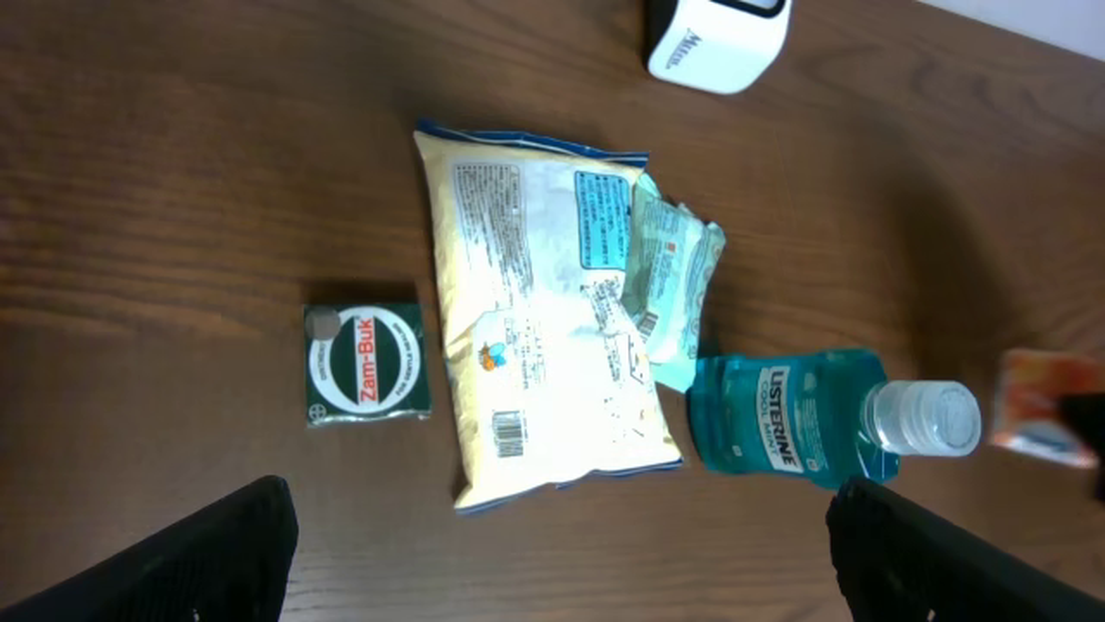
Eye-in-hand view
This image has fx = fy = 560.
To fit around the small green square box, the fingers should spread 5.9 cm.
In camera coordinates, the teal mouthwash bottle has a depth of 29.3 cm.
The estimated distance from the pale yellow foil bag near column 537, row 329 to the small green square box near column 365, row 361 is 9.2 cm.
